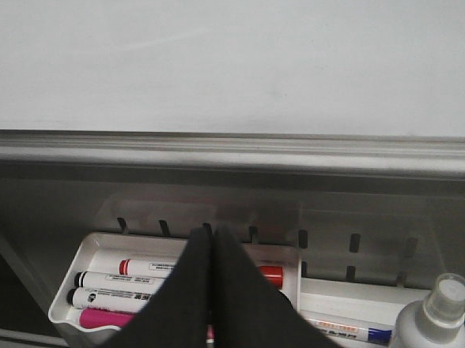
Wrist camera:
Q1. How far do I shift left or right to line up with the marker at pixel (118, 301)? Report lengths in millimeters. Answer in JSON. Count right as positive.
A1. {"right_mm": -77}

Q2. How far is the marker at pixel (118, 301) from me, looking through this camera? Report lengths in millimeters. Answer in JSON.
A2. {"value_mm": 316}

